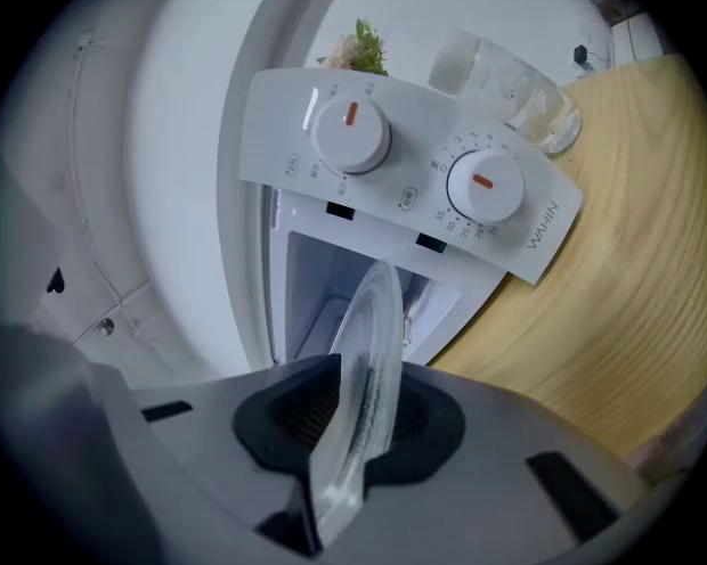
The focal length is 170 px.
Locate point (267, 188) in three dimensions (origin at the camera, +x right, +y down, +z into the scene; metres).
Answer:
(-0.080, -0.086, 0.137)

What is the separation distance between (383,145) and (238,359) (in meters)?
1.84

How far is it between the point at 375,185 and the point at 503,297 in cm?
16.6

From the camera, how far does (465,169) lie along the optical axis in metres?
0.07

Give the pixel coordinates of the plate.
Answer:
(367, 332)

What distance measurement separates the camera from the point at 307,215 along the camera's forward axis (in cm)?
14.4

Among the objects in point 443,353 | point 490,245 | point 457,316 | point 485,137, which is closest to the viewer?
point 485,137

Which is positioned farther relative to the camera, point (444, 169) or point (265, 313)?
point (265, 313)

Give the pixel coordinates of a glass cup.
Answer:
[493,74]

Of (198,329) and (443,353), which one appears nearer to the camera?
(443,353)

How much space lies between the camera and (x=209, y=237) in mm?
640

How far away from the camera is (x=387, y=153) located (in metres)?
0.08

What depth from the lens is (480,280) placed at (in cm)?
13.8

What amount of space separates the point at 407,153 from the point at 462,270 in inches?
4.28

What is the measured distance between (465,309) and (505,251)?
0.08 m

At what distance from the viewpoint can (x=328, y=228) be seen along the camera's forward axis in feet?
0.48

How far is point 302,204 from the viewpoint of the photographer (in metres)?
0.14

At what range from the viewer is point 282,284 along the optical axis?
19.7 centimetres

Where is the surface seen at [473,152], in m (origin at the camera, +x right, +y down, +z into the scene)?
(0.066, -0.071, 0.068)
